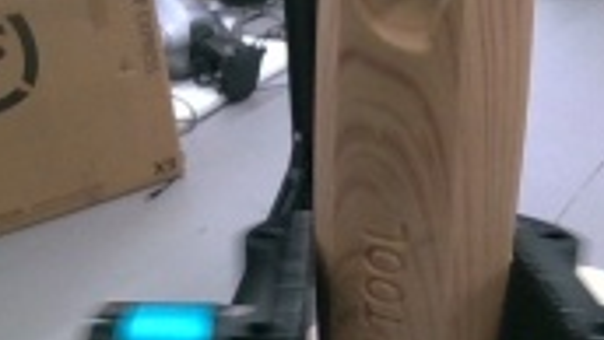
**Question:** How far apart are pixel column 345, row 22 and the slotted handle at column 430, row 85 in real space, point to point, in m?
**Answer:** around 0.012 m

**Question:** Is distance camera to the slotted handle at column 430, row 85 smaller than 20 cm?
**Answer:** yes

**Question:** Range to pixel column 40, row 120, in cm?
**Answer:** around 178.4 cm

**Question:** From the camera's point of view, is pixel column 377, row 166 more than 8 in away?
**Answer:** no

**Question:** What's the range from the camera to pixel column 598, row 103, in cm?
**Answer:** around 233.0 cm

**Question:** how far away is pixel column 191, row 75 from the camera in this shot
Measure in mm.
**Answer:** around 2493 mm

